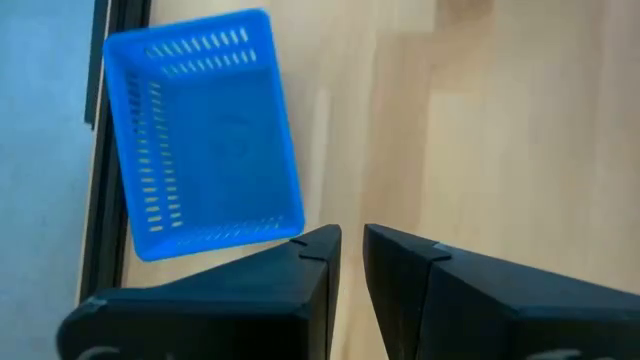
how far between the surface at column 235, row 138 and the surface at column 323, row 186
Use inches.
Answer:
Approx. 3.6in
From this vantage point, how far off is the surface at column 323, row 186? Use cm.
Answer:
Approx. 28.5cm
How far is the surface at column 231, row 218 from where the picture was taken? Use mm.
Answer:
Approx. 287mm
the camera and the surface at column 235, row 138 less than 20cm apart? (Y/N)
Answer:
N
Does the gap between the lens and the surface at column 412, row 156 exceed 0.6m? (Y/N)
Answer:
N
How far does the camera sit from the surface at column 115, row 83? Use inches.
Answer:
Approx. 9.8in
